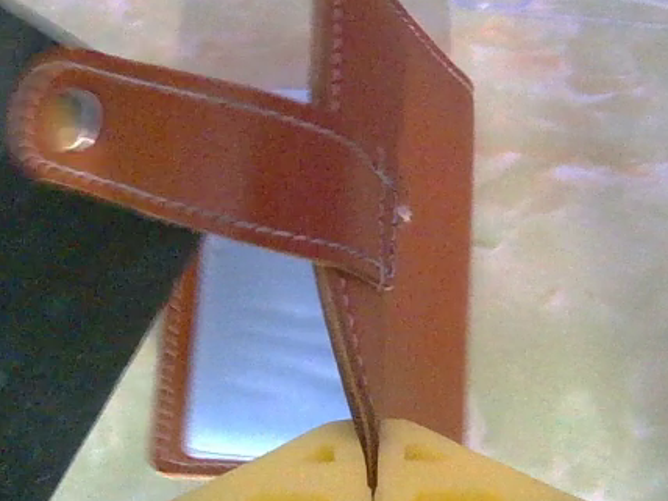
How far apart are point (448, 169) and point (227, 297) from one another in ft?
0.210

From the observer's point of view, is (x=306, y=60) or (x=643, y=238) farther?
(x=306, y=60)

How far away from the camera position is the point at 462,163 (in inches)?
5.75

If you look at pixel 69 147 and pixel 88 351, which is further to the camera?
pixel 88 351

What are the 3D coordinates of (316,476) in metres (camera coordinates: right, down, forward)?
(-0.002, 0.028, 0.076)

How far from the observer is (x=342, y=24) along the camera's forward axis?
3.91 inches

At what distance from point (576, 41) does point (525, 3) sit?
2.0 centimetres

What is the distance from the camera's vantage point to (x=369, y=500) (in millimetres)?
70

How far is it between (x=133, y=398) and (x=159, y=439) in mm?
21

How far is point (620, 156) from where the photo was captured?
167mm

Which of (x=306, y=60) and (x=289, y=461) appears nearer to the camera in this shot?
(x=289, y=461)

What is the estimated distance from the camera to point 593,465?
0.154 metres

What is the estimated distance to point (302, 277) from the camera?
0.153m

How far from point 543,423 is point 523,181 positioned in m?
0.065

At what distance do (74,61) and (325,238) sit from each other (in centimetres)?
4.0

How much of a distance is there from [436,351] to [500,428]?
0.045 metres

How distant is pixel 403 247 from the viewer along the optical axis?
111 millimetres

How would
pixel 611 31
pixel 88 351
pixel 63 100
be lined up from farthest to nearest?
1. pixel 611 31
2. pixel 88 351
3. pixel 63 100

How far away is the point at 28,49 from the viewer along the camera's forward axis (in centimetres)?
10.2

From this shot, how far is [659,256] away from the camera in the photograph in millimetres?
161

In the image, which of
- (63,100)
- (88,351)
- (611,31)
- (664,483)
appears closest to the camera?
(63,100)

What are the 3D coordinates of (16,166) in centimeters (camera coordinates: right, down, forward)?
(-5.3, -1.4, 10.3)

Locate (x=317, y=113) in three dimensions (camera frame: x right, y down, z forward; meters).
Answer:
(-0.002, -0.020, 0.086)
